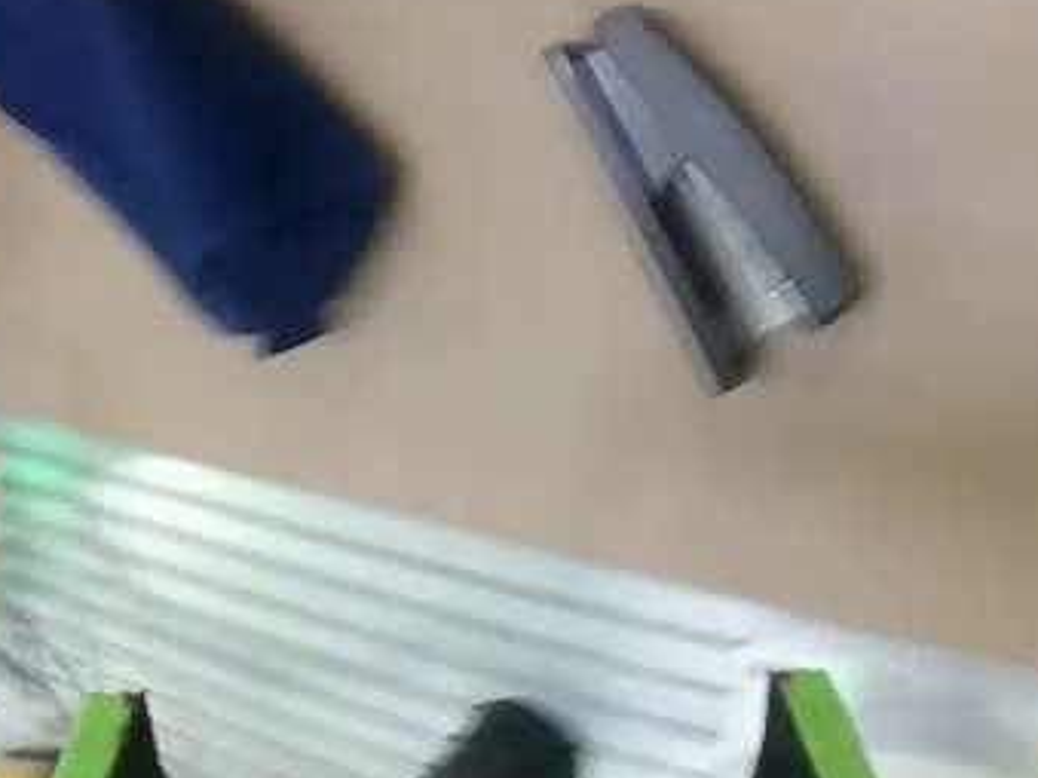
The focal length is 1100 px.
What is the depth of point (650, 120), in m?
0.32
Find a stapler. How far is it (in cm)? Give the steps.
Pixel: (742, 252)
Opposite edges: (620, 10), (778, 325)
Apparent span = sqrt((778 - 620)**2 + (325 - 10)**2) = 352 px
Physical span ~ 10.6 cm
Distance from the camera = focal length * physical span / apparent span = 1100 * 10.6 / 352 = 33.1 cm
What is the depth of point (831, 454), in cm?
34.6
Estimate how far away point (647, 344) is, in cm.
36.8
